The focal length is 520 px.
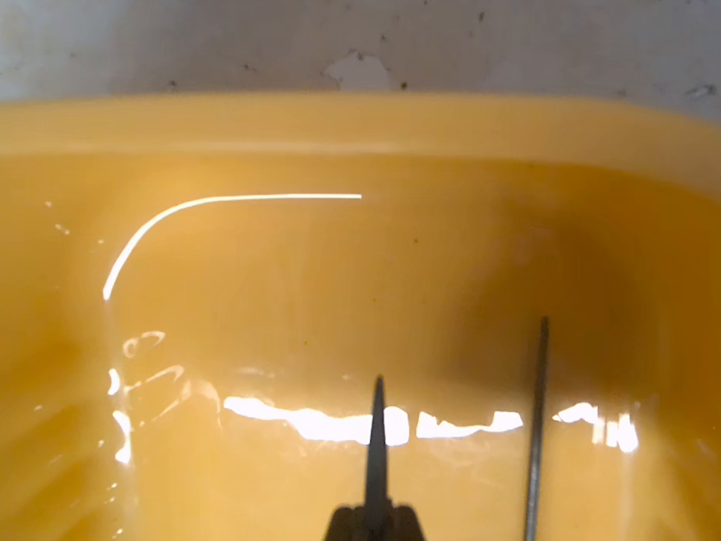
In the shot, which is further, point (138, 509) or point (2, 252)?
point (138, 509)

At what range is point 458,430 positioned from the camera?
12.9cm

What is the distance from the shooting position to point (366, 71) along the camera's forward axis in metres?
0.114

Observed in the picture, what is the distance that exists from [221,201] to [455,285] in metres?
0.058

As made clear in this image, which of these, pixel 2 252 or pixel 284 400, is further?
pixel 284 400

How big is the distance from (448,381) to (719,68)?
0.083m

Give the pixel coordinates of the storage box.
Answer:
(234, 121)

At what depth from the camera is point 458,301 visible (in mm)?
121

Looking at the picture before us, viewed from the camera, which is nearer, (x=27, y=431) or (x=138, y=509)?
(x=27, y=431)

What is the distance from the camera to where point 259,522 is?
0.144 m

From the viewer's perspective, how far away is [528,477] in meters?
0.128

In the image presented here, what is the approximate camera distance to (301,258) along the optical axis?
0.124 m

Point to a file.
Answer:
[376,429]

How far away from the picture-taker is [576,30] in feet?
0.347

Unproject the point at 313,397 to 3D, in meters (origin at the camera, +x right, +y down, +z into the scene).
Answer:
(-0.011, 0.029, 0.132)

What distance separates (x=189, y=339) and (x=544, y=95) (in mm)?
100

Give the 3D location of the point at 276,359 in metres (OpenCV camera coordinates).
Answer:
(-0.021, 0.020, 0.132)

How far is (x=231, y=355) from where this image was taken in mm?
133

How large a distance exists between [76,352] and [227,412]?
0.133 feet
